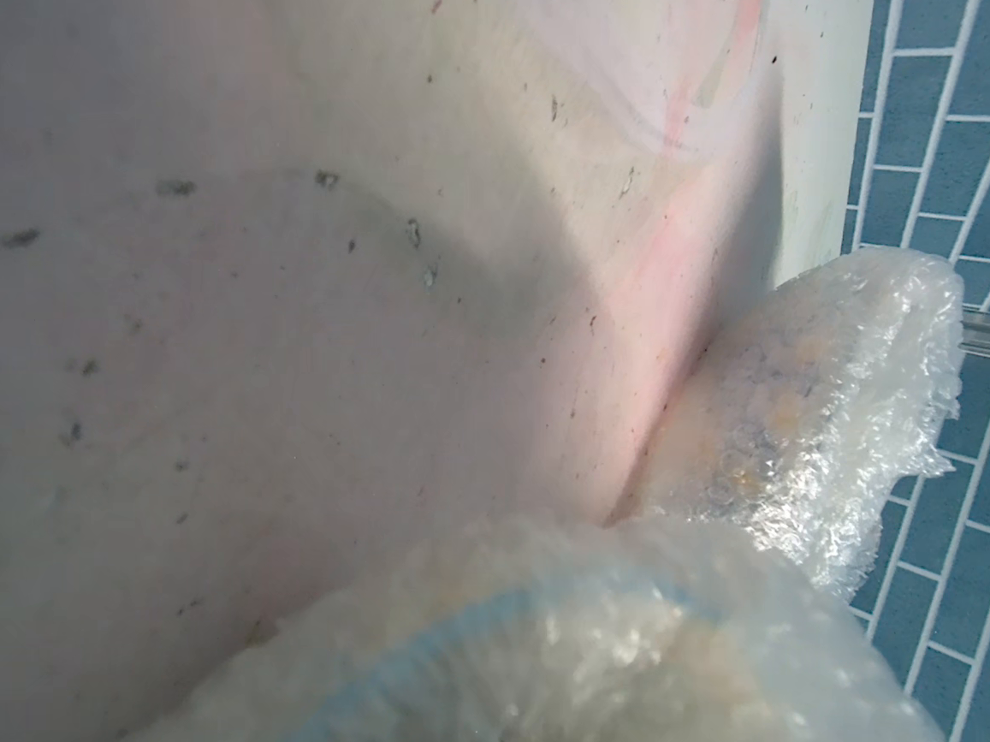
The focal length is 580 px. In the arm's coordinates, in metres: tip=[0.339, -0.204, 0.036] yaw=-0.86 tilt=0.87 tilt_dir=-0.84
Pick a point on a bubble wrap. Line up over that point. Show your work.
Bubble wrap: pixel (809, 409)
Going straight down, the gripper lands at: (329, 620)
Offset right in the image ~ 0.179 m
Offset up in the image ~ -0.016 m, after correcting for the viewing angle (in raw pixels, the point is above the landing spot)
Image right, in the arm's axes = (cos(yaw), sin(yaw)) = (cos(-0.86), sin(-0.86)) = (0.652, -0.758)
Image up, in the arm's axes = (-sin(yaw), cos(yaw)) = (0.758, 0.652)
Move = offset right * image right + offset up * image up = 0.179 * (0.652, -0.758) + (-0.016) * (0.758, 0.652) = (0.105, -0.146) m
Goal = tip + move = (0.339, -0.204) + (0.105, -0.146) = (0.444, -0.350) m
Length of the move = sqrt(0.105**2 + (-0.146)**2) = 0.180 m
Lined up before moving (within 0.02 m)? 0.180 >= 0.02, so no
